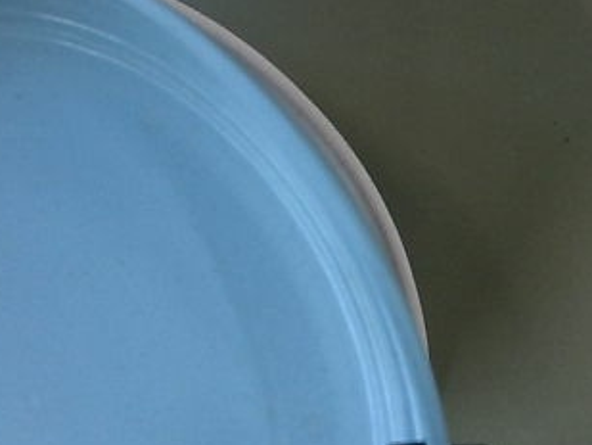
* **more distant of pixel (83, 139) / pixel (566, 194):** pixel (566, 194)
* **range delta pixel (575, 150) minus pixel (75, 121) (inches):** 2.1
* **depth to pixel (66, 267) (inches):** 7.2
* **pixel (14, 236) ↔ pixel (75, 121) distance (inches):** 1.1
